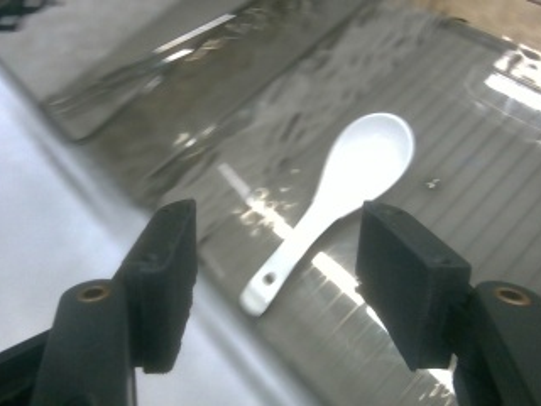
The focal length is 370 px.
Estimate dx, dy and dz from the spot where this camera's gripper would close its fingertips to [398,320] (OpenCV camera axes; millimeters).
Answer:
(27, 19, -30)

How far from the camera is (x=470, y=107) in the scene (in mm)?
244

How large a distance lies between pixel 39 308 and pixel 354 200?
0.651ft

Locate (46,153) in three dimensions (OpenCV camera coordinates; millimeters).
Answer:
(-171, -38, 269)

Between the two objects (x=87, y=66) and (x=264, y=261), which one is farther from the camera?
(x=87, y=66)

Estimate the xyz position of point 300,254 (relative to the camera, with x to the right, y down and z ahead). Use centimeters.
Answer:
(1.5, 2.7, 19.6)

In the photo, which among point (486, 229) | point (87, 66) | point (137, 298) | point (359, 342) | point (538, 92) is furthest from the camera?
point (87, 66)

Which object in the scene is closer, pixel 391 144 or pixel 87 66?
pixel 391 144

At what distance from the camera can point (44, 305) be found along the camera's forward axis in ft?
0.703

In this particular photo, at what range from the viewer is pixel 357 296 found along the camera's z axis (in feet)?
0.645

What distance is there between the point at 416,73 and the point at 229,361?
22.3 centimetres

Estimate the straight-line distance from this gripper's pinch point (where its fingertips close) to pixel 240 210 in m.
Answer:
0.116

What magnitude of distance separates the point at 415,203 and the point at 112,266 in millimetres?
185

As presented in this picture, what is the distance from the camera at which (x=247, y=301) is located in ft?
0.635

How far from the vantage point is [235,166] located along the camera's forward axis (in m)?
0.243

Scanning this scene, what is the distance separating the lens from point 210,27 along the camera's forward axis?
0.310m

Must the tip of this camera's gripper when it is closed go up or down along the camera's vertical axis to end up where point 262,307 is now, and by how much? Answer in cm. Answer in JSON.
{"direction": "down", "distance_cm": 4.7}

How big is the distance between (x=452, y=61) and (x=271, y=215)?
6.62 inches

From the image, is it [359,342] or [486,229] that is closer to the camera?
[359,342]

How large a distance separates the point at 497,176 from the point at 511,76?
7.9 cm

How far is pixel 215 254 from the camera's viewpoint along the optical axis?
216 millimetres

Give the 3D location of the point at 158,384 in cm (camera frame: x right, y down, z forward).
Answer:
(-5.9, 9.5, 18.8)

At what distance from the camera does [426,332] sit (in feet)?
0.244

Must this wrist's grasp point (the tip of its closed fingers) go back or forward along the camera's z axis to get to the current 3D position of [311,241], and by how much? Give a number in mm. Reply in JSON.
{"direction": "forward", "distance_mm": 86}

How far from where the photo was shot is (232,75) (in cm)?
28.1

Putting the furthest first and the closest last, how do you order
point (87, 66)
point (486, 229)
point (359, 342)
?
point (87, 66), point (486, 229), point (359, 342)

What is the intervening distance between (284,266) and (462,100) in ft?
0.533
